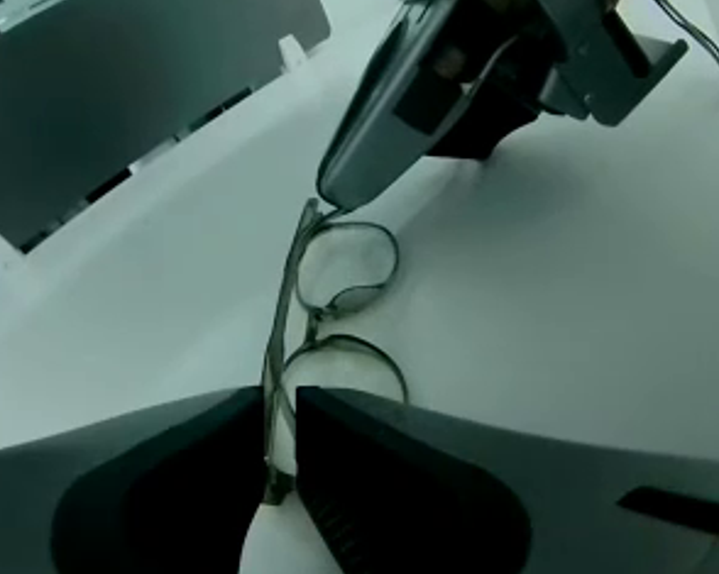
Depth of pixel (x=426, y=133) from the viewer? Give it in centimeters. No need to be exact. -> roughly 15 cm
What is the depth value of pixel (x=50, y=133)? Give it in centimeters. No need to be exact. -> roughly 33 cm
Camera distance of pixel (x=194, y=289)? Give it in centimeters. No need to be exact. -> roughly 23 cm
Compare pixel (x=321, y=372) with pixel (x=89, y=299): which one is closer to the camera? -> pixel (x=321, y=372)
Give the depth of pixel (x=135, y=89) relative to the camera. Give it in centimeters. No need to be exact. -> roughly 39 cm
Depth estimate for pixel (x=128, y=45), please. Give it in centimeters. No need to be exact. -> roughly 36 cm
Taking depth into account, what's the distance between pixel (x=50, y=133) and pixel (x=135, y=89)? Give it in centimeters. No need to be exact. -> roughly 13 cm
